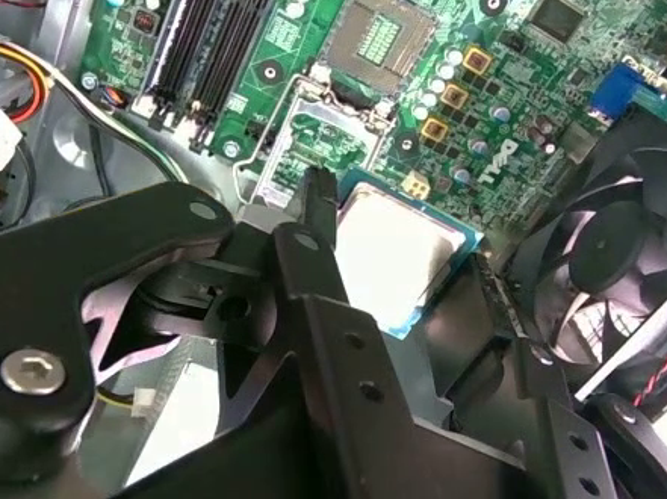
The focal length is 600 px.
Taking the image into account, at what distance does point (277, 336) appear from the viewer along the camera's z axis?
0.309ft

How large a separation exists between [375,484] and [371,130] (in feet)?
0.804

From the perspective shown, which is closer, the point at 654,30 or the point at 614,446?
the point at 614,446

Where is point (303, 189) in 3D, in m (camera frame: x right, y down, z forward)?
(-0.007, -0.014, 0.141)

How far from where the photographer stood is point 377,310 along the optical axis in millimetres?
155

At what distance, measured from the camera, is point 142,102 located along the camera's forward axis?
27.4cm

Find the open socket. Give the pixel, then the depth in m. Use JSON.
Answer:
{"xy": [384, 34], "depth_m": 0.276}

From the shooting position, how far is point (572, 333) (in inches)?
8.77

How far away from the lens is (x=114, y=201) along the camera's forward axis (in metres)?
0.098

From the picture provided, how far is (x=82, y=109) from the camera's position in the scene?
0.287 metres

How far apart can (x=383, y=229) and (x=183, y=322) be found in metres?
0.058

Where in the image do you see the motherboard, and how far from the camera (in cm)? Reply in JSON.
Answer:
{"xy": [546, 88], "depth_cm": 28.9}

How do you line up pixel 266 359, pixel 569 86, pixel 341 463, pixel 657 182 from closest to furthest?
pixel 341 463 < pixel 266 359 < pixel 657 182 < pixel 569 86

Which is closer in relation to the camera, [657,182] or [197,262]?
[197,262]

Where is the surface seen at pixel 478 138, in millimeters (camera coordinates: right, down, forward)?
(72, -55, 299)

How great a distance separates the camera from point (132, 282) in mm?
91

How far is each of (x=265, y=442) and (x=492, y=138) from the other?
0.258 meters

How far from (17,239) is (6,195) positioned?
0.897 feet

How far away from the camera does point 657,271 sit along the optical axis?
0.628 ft
